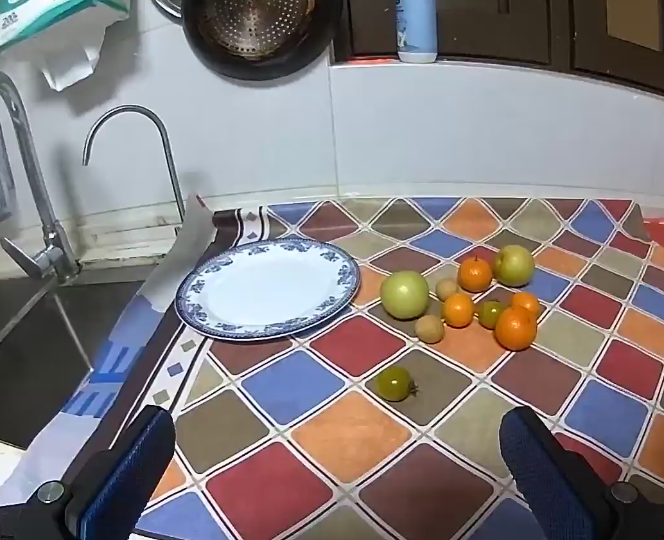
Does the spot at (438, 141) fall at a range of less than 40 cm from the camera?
No
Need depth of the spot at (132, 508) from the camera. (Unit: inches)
Estimated at 2.8 in.
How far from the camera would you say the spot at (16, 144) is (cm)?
57.5 cm, roughly.
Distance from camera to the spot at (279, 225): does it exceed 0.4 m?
Yes
